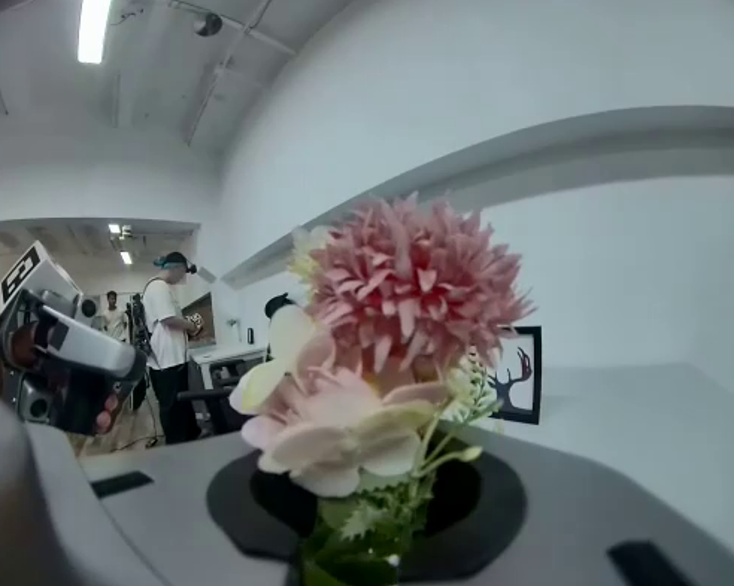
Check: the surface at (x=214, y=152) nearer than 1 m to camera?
no

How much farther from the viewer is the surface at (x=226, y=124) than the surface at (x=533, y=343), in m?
It's 1.586 m farther away.

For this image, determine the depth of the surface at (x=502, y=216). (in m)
The depth is 0.678 m.

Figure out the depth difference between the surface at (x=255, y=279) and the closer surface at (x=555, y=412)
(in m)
It's 1.595 m deeper.

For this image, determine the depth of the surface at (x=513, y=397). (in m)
Looks like 0.380 m.

